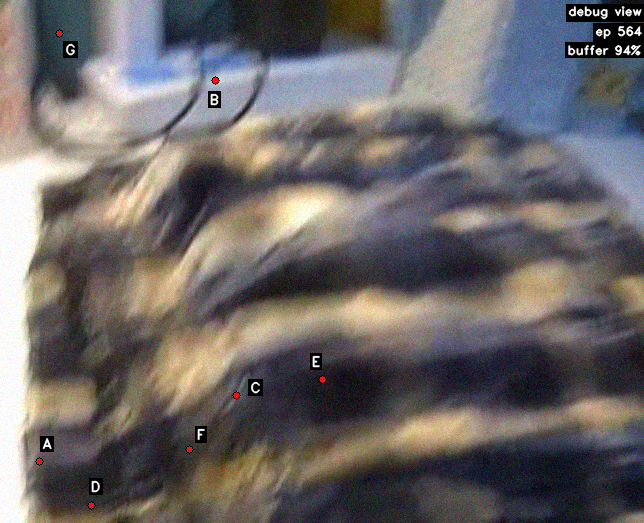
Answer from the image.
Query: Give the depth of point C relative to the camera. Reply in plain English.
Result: That's 5.0 inches.
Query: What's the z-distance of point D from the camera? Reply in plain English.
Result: 4.7 inches or so.
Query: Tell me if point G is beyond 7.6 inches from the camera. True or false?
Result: True.
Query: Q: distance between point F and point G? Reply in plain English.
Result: Estimated: 10.4 inches.
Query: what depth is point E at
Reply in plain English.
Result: 5.1 inches or so.
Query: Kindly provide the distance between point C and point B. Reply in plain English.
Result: Roughly 8.7 inches.
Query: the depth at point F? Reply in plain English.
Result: About 4.8 inches.
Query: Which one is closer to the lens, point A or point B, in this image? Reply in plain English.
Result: Point A.
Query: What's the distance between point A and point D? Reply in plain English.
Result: Around 0.9 inches, point to point.
